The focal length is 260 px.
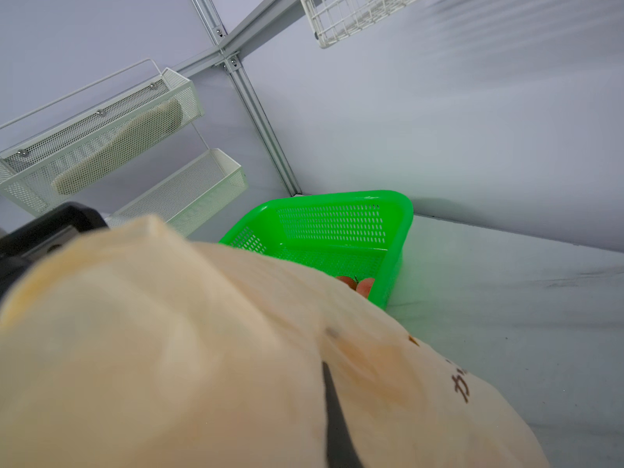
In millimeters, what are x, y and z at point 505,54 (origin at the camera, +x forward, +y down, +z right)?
(284, -184, 210)

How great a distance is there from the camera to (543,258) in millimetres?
337

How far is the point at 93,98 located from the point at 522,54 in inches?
27.26

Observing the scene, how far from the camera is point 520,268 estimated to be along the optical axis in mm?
341

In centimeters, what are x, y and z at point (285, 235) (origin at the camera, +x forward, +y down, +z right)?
(59.4, 0.2, -6.0)

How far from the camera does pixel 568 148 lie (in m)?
0.297

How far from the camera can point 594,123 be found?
0.270 metres

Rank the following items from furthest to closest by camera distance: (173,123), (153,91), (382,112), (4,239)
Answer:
(153,91) > (173,123) > (382,112) > (4,239)

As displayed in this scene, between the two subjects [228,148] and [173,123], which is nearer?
[173,123]

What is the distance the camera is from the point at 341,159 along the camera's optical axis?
0.591m

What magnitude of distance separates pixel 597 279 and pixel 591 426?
15.1 centimetres

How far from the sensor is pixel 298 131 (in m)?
0.640

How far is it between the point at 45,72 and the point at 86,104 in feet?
0.227

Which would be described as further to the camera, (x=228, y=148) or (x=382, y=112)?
(x=228, y=148)

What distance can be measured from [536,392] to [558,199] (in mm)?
222

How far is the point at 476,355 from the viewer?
0.292m

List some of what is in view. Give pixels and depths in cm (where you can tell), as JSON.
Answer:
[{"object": "green basket", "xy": [327, 235], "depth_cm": 52.2}, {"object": "plastic bag", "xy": [164, 356]}]

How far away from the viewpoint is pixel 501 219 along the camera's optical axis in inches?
15.97
